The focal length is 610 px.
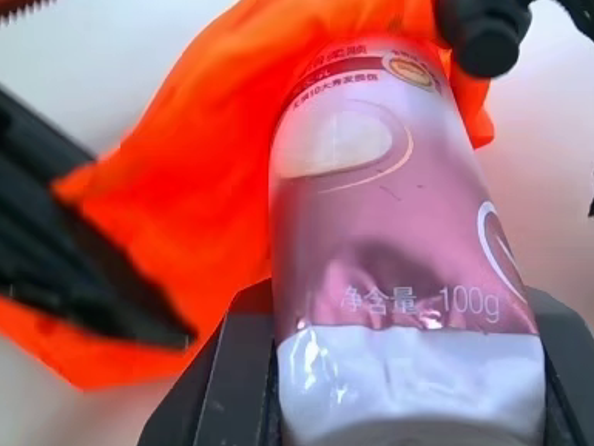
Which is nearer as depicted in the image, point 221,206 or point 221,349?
point 221,349

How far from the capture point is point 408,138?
8.7 cm

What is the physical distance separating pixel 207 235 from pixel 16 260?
1.38 inches

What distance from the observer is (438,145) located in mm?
88

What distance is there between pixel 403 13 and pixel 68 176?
71mm

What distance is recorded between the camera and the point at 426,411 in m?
0.06

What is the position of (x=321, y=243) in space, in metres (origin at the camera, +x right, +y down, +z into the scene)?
(0.003, 0.002, 0.072)

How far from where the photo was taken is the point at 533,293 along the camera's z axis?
79 millimetres

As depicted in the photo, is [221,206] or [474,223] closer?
[474,223]

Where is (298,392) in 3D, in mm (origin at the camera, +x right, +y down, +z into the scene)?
(0, 18, 63)

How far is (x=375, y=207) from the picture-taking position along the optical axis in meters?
0.07

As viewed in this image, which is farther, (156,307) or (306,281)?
(156,307)

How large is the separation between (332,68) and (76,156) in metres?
0.06

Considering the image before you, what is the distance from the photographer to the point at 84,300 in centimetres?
11.3

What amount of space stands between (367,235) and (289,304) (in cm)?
1.2

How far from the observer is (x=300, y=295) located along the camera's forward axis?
2.72 inches

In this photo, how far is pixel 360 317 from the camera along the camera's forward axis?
0.06 meters

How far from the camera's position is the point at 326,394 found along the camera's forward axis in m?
0.06

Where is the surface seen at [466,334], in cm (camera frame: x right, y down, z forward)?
(1.8, 1.2, 6.3)

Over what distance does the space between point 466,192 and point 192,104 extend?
56mm
